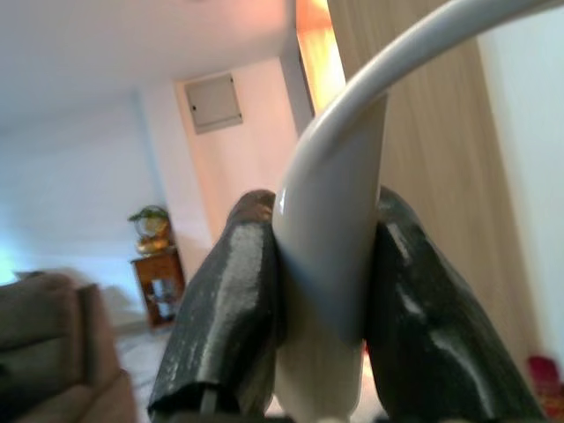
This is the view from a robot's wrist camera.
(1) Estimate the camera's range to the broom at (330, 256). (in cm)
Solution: approx. 6.6 cm
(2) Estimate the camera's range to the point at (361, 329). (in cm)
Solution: approx. 7.4 cm
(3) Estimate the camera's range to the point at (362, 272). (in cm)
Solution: approx. 6.8 cm
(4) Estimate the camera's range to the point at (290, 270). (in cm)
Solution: approx. 6.7 cm
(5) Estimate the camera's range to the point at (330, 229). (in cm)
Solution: approx. 6.4 cm
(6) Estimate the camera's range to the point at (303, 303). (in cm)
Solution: approx. 7.0 cm
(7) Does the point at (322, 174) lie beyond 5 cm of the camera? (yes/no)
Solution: yes
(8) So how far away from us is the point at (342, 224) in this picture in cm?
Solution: approx. 6.4 cm
